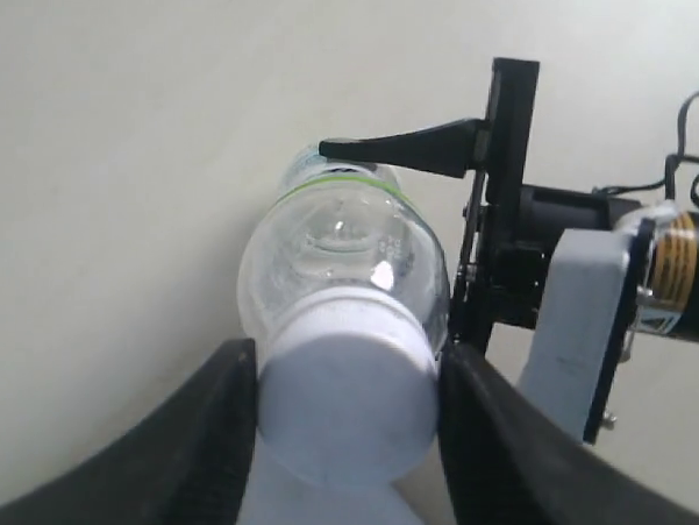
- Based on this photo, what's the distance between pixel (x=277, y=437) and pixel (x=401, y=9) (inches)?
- 14.1in
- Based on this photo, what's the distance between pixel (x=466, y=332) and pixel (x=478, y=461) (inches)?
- 6.4in
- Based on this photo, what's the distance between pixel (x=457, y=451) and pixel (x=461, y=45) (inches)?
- 13.2in
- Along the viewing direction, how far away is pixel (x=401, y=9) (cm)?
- 37.9cm
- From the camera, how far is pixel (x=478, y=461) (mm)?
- 94mm
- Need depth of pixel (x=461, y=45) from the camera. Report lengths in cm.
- 38.2cm
